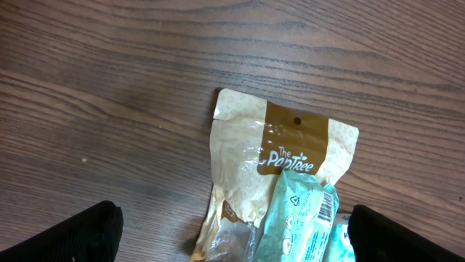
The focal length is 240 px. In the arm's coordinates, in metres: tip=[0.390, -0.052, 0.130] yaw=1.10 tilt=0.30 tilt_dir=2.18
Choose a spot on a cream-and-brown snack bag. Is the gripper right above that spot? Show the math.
Cream-and-brown snack bag: at (270, 138)
Going straight down, the gripper lands at: (213, 147)
Error right in the picture: about 0.049 m
Error up in the picture: about 0.008 m
Picture right, in the arm's axes = (cos(yaw), sin(yaw)) = (cos(1.10), sin(1.10)) = (0.454, 0.891)
Picture up, in the arm's axes = (-sin(yaw), cos(yaw)) = (-0.891, 0.454)
Move = error right * picture right + error up * picture up = 0.049 * (0.454, 0.891) + 0.008 * (-0.891, 0.454) = (0.015, 0.047) m
New position = tip + move = (0.390, -0.052) + (0.015, 0.047) = (0.405, -0.005) m
Length of the move = sqrt(0.015^2 + 0.047^2) = 0.049 m
Lined up (within 0.02 m)? 0.049 >= 0.02, so no
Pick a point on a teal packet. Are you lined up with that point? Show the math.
Teal packet: at (304, 206)
Going straight down, the gripper lands at: (213, 147)
Error right in the picture: about 0.076 m
Error up in the picture: about -0.049 m
Picture right, in the arm's axes = (cos(yaw), sin(yaw)) = (cos(1.10), sin(1.10)) = (0.454, 0.891)
Picture up, in the arm's axes = (-sin(yaw), cos(yaw)) = (-0.891, 0.454)
Move = error right * picture right + error up * picture up = 0.076 * (0.454, 0.891) + (-0.049) * (-0.891, 0.454) = (0.078, 0.045) m
New position = tip + move = (0.390, -0.052) + (0.078, 0.045) = (0.468, -0.007) m
Length of the move = sqrt(0.078^2 + 0.045^2) = 0.090 m
Lined up (within 0.02 m)? 0.090 >= 0.02, so no
